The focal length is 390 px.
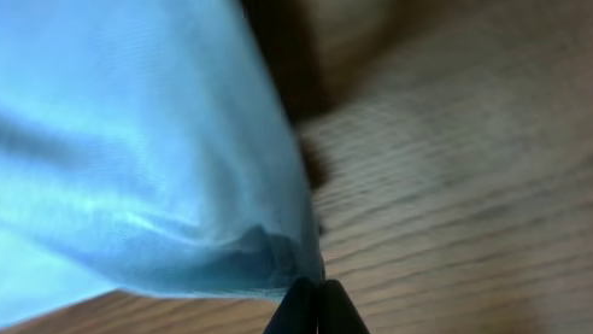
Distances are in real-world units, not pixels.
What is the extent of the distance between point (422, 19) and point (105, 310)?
8.40 inches

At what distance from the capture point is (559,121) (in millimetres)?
106

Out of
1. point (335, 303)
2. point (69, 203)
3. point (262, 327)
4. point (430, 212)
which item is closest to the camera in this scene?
point (335, 303)

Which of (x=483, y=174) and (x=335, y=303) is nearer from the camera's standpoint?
(x=335, y=303)

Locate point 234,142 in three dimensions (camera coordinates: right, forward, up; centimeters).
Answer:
(-2.0, 12.6, 0.8)

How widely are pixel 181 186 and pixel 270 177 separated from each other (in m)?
0.031

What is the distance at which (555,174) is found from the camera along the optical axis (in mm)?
116

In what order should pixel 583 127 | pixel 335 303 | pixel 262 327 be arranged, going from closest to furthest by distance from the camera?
pixel 335 303 → pixel 583 127 → pixel 262 327

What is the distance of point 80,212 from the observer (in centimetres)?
15.7

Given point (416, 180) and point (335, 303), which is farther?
point (416, 180)

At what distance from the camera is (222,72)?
114mm

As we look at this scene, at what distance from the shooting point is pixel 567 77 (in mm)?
99

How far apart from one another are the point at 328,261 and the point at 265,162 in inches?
2.13

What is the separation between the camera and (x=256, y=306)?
188mm

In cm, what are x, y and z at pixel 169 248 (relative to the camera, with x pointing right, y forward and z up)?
(-5.1, 16.0, -3.3)

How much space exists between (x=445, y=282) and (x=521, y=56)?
0.094 meters

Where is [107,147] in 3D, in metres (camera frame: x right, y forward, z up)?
(-0.064, 0.136, 0.007)

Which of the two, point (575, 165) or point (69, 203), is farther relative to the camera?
point (69, 203)

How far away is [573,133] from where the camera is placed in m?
0.108

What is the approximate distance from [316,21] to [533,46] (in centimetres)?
5.7

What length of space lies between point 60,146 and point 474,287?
0.537 feet

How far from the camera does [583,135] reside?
0.108 metres

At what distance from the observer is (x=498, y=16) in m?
0.094
